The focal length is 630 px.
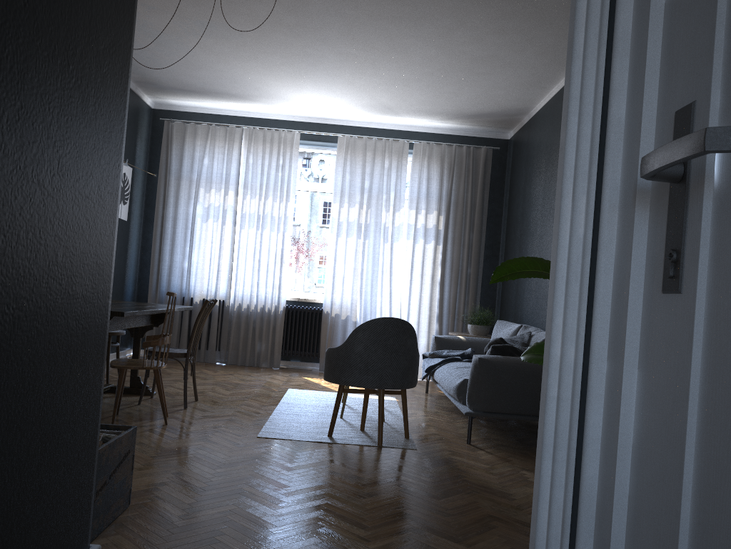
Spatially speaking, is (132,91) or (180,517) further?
(132,91)

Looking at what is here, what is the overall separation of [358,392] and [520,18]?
2.88 m

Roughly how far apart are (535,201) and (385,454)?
3.48m

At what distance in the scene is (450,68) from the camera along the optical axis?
5618 millimetres

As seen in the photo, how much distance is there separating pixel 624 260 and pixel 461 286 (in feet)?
21.9

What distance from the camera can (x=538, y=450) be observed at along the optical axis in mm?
881

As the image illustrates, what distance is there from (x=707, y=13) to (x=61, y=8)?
1442 millimetres

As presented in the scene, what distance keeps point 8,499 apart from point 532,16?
4.35 meters

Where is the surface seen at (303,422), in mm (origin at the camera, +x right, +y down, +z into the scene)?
(-435, 972, 4457)

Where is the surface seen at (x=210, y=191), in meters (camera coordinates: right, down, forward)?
(-1.81, -1.09, 7.41)

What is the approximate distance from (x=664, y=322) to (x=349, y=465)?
2.93 meters

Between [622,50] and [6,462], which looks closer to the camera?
[622,50]

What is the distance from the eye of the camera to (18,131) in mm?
1385

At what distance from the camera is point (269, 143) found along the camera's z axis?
7411 mm

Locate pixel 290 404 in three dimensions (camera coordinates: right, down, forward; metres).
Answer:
(-0.61, 0.97, 5.14)

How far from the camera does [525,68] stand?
5.49m

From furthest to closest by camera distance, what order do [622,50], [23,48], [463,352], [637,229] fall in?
1. [463,352]
2. [23,48]
3. [622,50]
4. [637,229]

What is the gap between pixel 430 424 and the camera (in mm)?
4798

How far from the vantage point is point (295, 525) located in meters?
2.52

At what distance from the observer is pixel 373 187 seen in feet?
24.4

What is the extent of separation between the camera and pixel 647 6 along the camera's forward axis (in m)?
0.79

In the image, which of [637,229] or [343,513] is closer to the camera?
[637,229]

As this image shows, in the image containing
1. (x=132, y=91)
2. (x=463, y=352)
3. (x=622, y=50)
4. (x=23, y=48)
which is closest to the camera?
(x=622, y=50)
